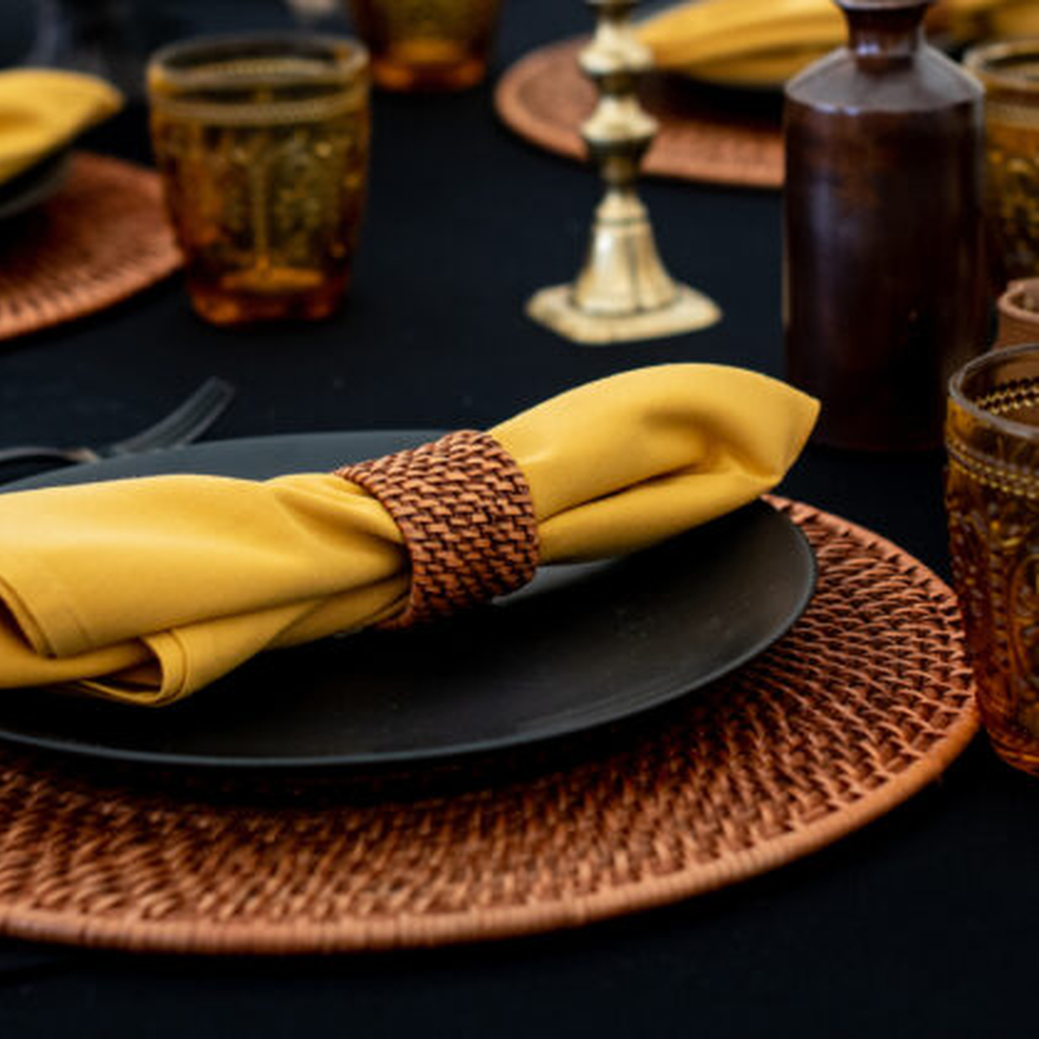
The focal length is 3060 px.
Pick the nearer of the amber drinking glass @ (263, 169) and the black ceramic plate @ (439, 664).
the black ceramic plate
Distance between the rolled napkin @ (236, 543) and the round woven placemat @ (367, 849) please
approximately 10.6 centimeters
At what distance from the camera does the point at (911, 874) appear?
approximately 79.7 centimeters
